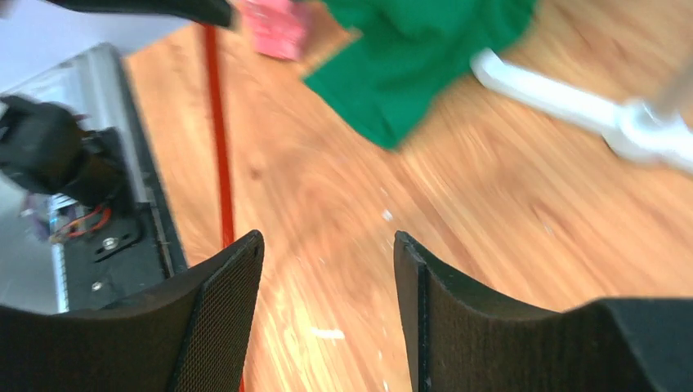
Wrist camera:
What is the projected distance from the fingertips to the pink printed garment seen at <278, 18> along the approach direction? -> 391 mm
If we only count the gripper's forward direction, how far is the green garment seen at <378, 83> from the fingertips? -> 256 mm
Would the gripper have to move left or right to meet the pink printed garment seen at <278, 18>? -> Left
